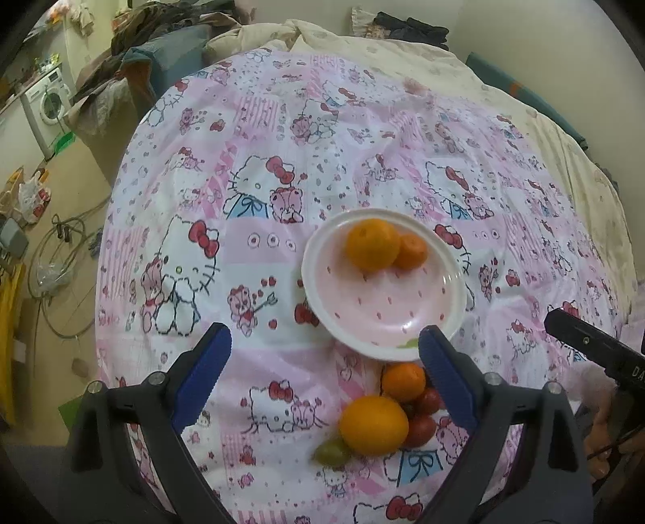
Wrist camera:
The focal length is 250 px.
More than 400 mm between the camera and point (x=396, y=369)?
Answer:
no
How far into the scene is point (x=343, y=244), counting from the camera? Reply in plain English.
Answer:
301 mm, roughly.
Estimate the distance from the camera to point (x=333, y=89). Reply in plain English.
Answer:
About 503 mm.
